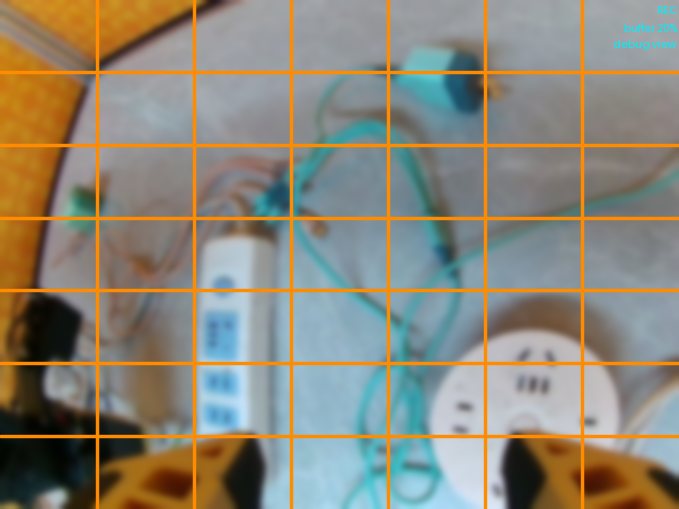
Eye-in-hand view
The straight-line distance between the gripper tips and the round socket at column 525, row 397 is 12.7 cm.
